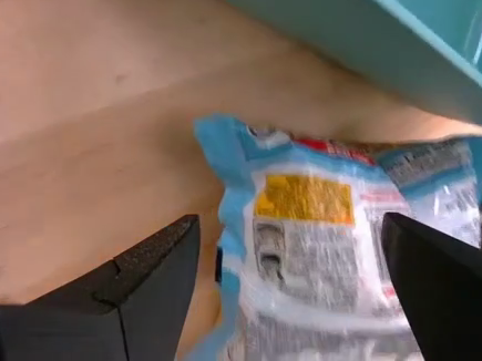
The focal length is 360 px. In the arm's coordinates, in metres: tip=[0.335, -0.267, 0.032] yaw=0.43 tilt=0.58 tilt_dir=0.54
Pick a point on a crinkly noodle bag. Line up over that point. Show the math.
Crinkly noodle bag: pixel (347, 238)
Going straight down, the gripper lands at: (275, 216)
Offset right in the picture ≈ 0.021 m
Offset up in the picture ≈ -0.009 m
Picture right, in the arm's axes = (cos(yaw), sin(yaw)) = (cos(0.43), sin(0.43)) = (0.909, 0.417)
Picture up, in the arm's axes = (-sin(yaw), cos(yaw)) = (-0.417, 0.909)
Move = offset right · picture right + offset up · picture up = 0.021 · (0.909, 0.417) + (-0.009) · (-0.417, 0.909) = (0.023, 0.001) m
Goal = tip + move = (0.335, -0.267) + (0.023, 0.001) = (0.358, -0.266) m
Distance to move = √(0.023² + 0.001²) = 0.023 m
Lined up to begin with (within 0.02 m)? 0.023 ≥ 0.02, so no
